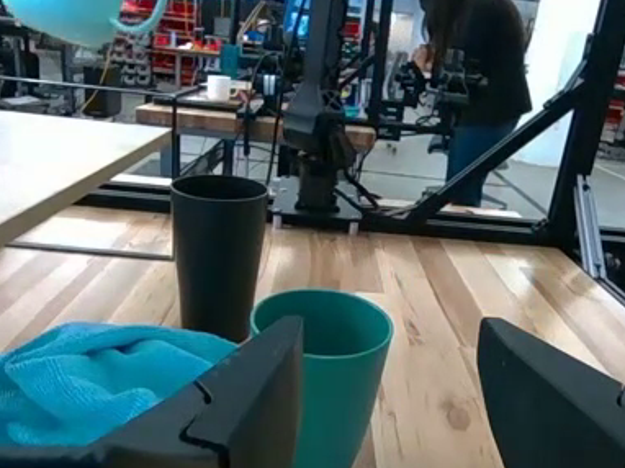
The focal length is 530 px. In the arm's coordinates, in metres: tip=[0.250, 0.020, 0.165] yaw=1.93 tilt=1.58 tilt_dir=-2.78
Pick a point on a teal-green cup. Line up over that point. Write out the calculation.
Teal-green cup: at (323, 382)
Where the gripper would land: below the picture
Error right in the picture: about -0.014 m
Error up in the picture: about 0.133 m
Picture right, in the arm's axes = (cos(yaw), sin(yaw)) = (cos(1.93), sin(1.93)) = (-0.352, 0.936)
Picture up, in the arm's axes = (-sin(yaw), cos(yaw)) = (-0.936, -0.352)
Move = error right * picture right + error up * picture up = -0.014 * (-0.352, 0.936) + 0.133 * (-0.936, -0.352) = (-0.120, -0.060) m
Goal = tip + move = (0.250, 0.020) + (-0.120, -0.060) = (0.130, -0.040) m
Distance to move = sqrt((-0.120)^2 + (-0.060)^2) = 0.134 m
Lined up before the move (within 0.02 m)? 0.134 >= 0.02, so no
